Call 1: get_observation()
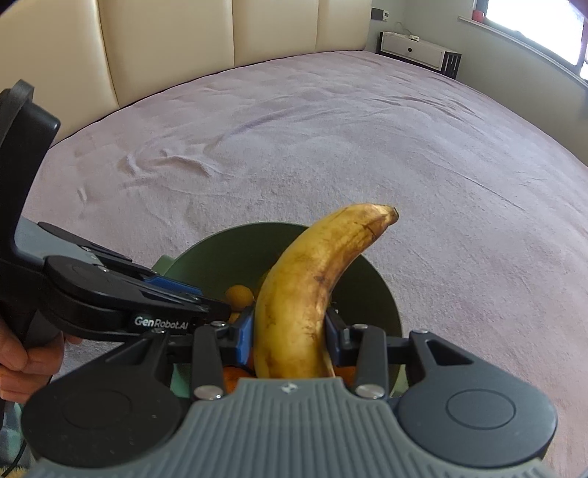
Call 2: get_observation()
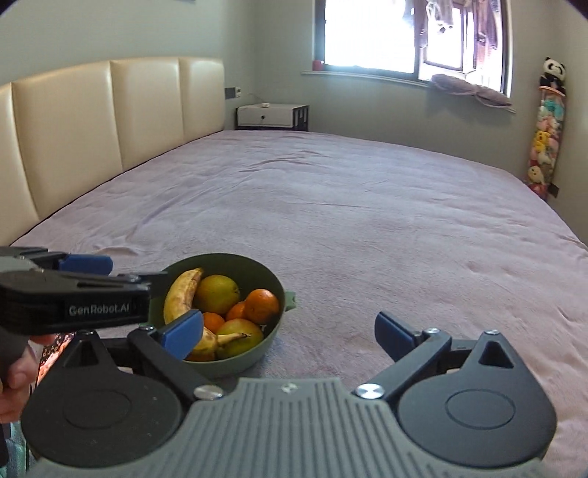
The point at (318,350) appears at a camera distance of 364 millimetres.
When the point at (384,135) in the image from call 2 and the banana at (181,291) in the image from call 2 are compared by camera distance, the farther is the point at (384,135) in the image from call 2.
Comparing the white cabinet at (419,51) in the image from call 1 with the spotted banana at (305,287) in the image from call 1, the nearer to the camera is the spotted banana.
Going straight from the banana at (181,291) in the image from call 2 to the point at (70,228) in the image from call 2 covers 612 millimetres.
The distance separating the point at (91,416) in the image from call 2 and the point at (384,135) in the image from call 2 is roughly 2438 millimetres.
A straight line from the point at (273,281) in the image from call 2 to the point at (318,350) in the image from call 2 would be 116 millimetres long.
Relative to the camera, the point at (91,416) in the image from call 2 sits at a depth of 39 millimetres.
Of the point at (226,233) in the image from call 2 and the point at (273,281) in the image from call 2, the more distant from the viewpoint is the point at (226,233) in the image from call 2.
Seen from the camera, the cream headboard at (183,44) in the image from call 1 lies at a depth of 691 millimetres.
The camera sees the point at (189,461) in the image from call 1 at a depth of 36 millimetres.
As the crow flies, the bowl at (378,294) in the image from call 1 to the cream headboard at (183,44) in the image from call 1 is 966 millimetres.
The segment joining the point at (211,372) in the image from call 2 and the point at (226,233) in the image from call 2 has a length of 382 millimetres.
